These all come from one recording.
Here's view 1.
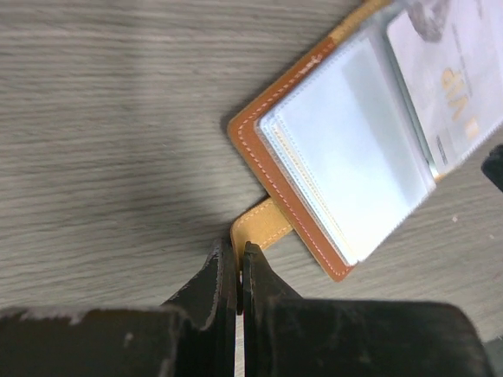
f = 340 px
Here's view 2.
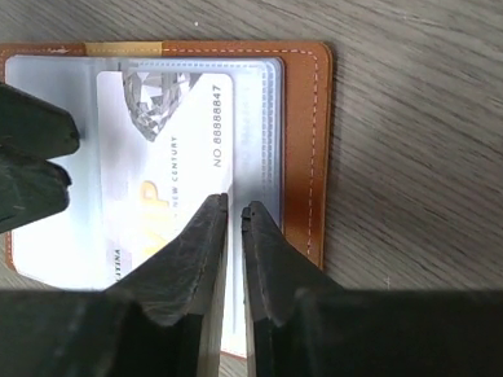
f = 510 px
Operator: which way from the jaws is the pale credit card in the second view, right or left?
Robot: left
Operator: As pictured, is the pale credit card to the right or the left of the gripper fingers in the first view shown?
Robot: right
